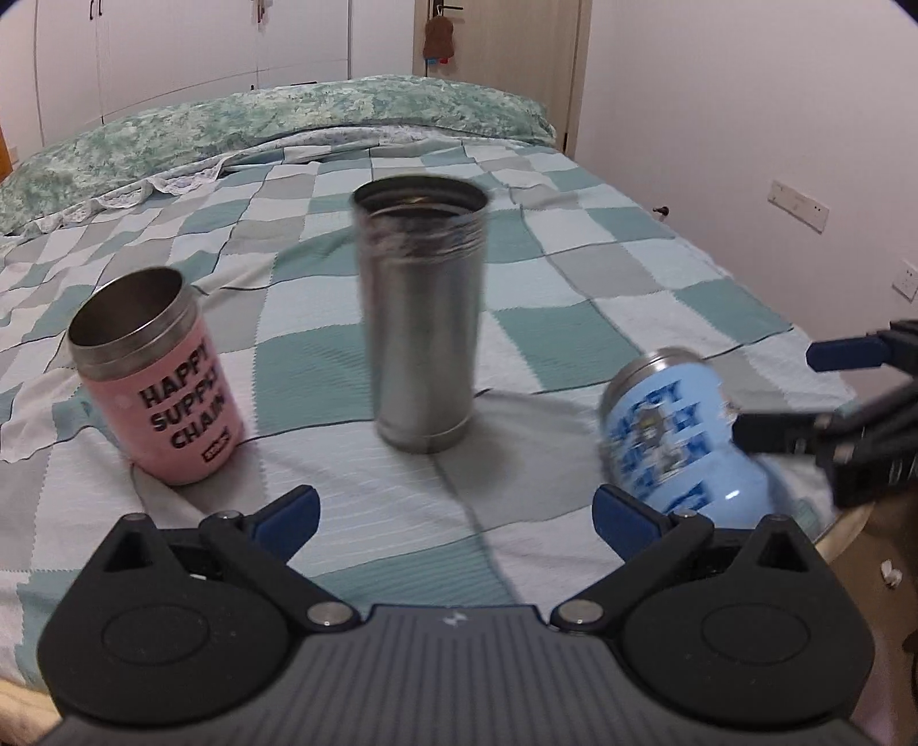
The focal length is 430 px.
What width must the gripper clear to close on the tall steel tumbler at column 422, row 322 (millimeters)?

Probably around 58 millimeters.

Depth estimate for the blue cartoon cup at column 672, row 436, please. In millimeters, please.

It's about 180 millimeters away.

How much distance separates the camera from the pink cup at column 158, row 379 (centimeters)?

16.9 centimeters from the camera.

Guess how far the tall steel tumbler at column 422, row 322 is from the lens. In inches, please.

Approximately 7.6 inches.

